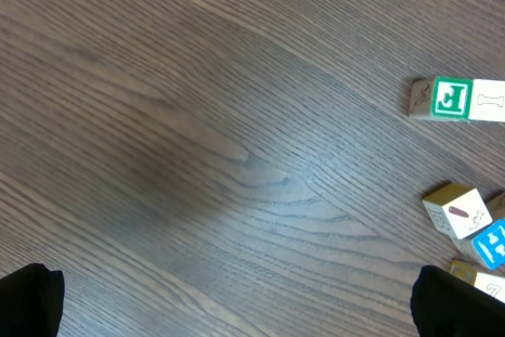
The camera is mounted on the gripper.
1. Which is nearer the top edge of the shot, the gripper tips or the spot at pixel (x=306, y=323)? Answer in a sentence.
The gripper tips are nearer the top of the shot than the spot at pixel (x=306, y=323).
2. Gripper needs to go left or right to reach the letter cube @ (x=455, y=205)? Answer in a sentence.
For the letter cube @ (x=455, y=205), it's right.
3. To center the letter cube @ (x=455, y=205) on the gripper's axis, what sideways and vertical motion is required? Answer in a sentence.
Go 7.0 inches right and 3.0 inches down.
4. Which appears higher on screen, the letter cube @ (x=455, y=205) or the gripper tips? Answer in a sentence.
In the shot, the letter cube @ (x=455, y=205) appears higher than the gripper tips.
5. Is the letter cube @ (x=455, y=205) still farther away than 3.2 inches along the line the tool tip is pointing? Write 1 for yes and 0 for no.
1
